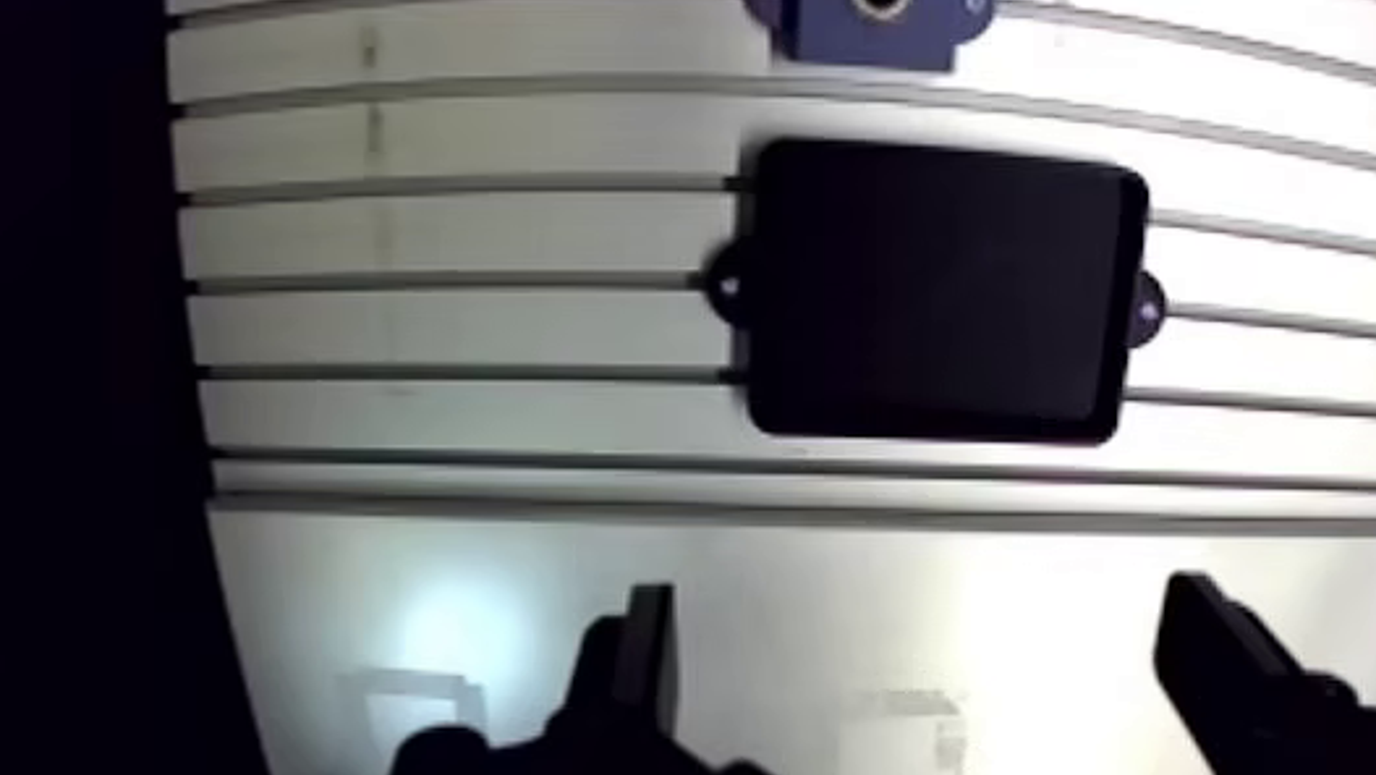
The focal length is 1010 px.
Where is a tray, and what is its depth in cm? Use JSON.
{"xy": [948, 284], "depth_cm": 49.5}
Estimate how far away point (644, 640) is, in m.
0.144
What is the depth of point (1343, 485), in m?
0.555
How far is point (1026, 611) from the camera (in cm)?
57.4
